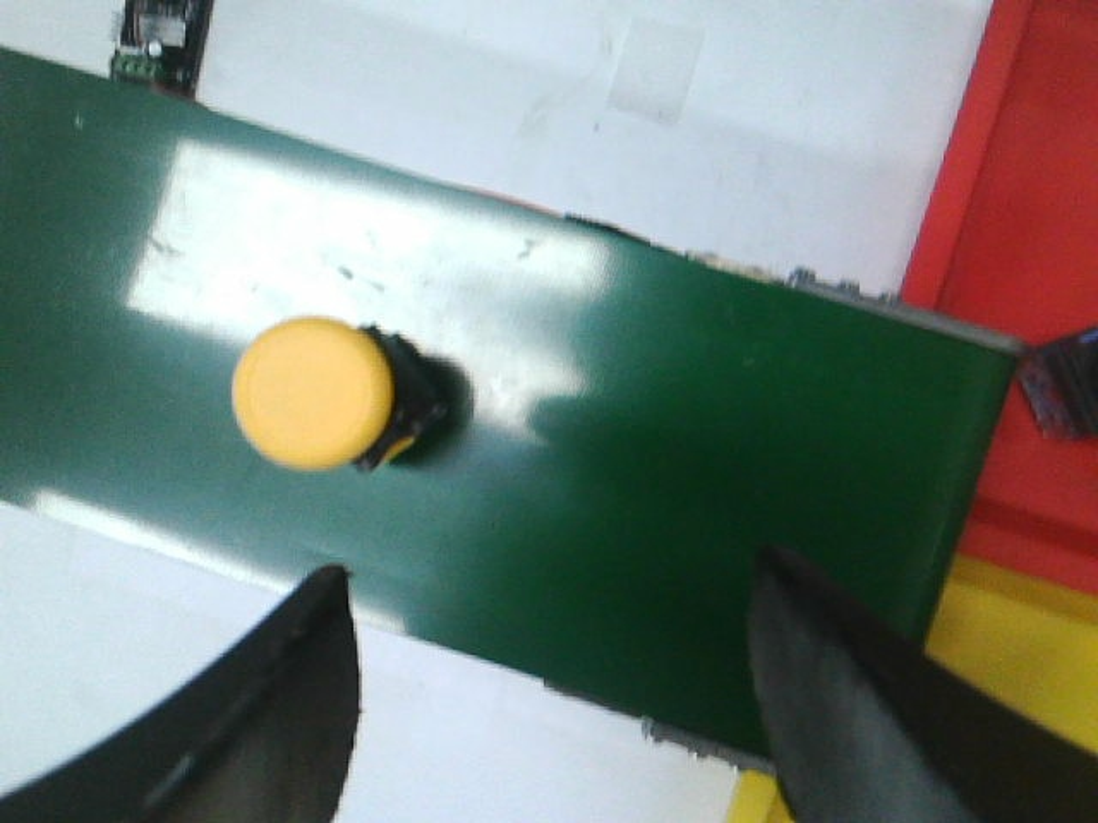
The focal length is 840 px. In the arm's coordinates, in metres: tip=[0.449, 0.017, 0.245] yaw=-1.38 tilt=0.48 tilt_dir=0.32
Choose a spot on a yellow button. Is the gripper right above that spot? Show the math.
Yellow button: at (314, 378)
Where the gripper would land: (589, 548)
Gap right in the picture ≈ -0.067 m
Gap up in the picture ≈ 0.050 m
Picture right, in the arm's axes = (cos(yaw), sin(yaw)) = (cos(-1.38), sin(-1.38)) = (0.190, -0.982)
Picture up, in the arm's axes = (-sin(yaw), cos(yaw)) = (0.982, 0.190)
Move = gap right × picture right + gap up × picture up = -0.067 × (0.190, -0.982) + 0.050 × (0.982, 0.190) = (0.036, 0.075) m
Goal = tip + move = (0.449, 0.017) + (0.036, 0.075) = (0.485, 0.092) m
Length of the move = √(0.036² + 0.075²) = 0.083 m
Lined up (within 0.02 m)? 0.083 ≥ 0.02, so no
